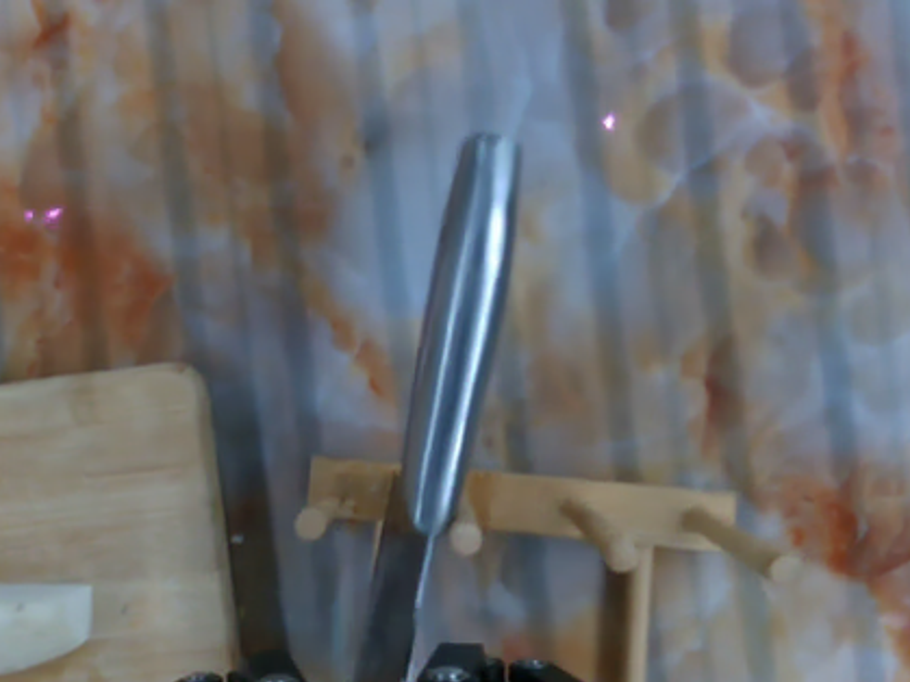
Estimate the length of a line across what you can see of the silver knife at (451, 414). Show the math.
Actual size ≈ 2.0 cm
Endpoints: (410, 406), (476, 419)
Apparent size = sqrt((476 - 410)^2 + (419 - 406)^2) = 67 px
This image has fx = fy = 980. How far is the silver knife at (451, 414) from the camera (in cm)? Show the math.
Depth = focal length * actual size / apparent size = 980 * 2.0 / 67 = 29.3 cm
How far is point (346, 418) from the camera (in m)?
0.38
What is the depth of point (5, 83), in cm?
38.9
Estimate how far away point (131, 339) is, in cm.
38.7
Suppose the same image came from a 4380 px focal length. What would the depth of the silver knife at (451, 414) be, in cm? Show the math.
Depth = focal length * actual size / apparent size = 4380 * 2.0 / 67 = 130.7 cm
